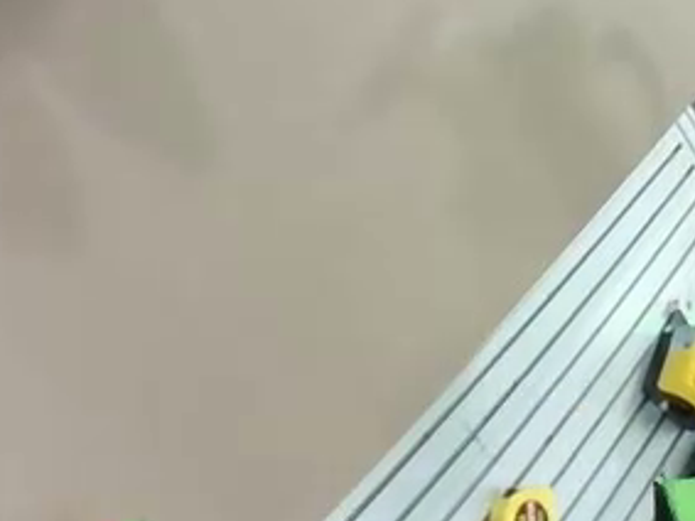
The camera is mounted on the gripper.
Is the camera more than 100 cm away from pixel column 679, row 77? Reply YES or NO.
NO
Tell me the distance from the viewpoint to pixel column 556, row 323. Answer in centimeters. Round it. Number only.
80
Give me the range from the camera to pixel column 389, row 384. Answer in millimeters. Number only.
516
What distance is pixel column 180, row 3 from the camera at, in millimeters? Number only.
497
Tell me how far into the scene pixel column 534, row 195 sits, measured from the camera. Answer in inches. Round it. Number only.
24
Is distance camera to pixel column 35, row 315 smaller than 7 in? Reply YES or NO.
NO
